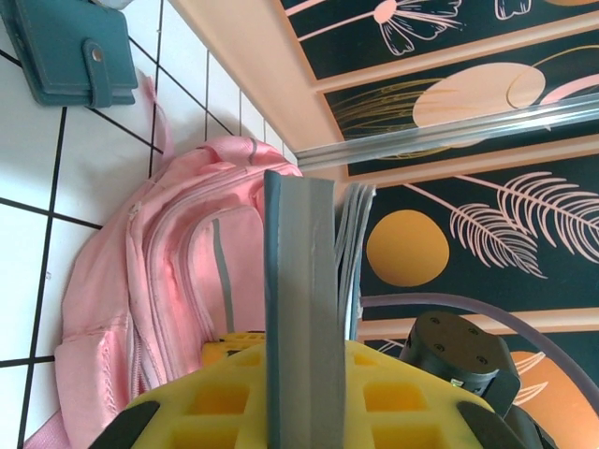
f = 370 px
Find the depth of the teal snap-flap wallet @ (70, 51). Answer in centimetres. 27.9
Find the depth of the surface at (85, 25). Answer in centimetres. 29.2
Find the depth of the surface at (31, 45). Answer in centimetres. 25.2
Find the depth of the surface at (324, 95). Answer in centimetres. 72.2
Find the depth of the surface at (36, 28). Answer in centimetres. 25.5
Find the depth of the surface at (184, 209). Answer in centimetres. 31.5
